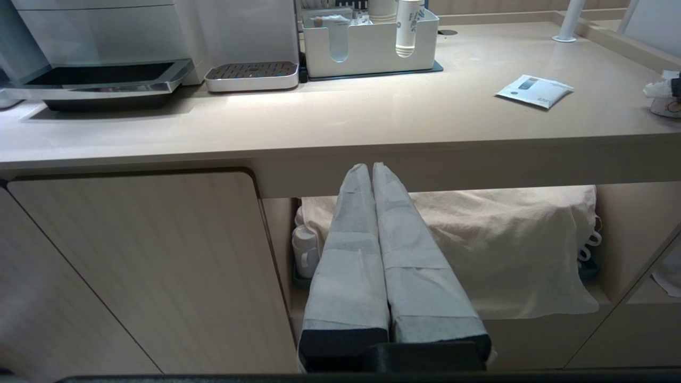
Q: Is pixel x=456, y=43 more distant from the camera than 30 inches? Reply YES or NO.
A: YES
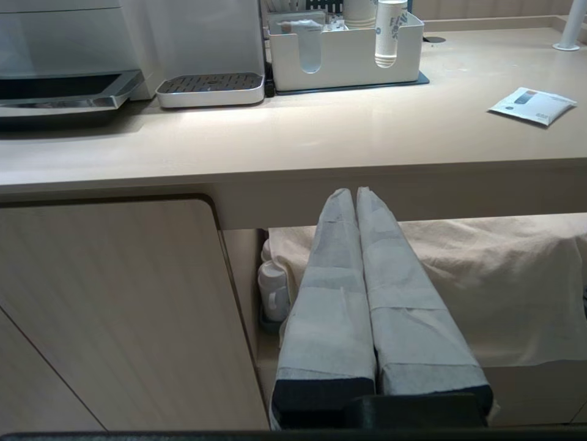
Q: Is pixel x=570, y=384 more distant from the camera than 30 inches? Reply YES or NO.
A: YES
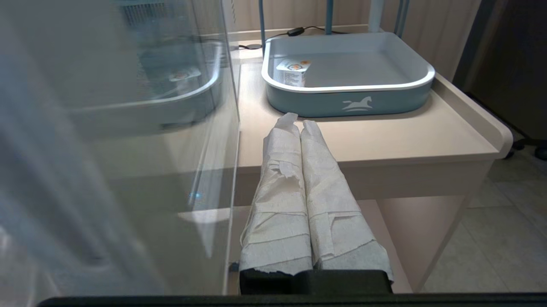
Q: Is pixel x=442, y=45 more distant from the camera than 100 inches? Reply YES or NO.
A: NO
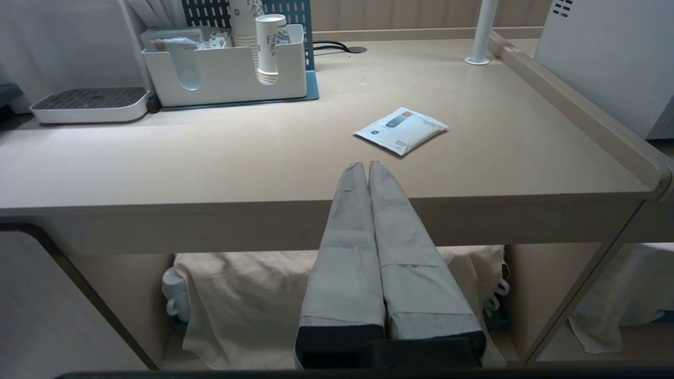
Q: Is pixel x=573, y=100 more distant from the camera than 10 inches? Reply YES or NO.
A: YES
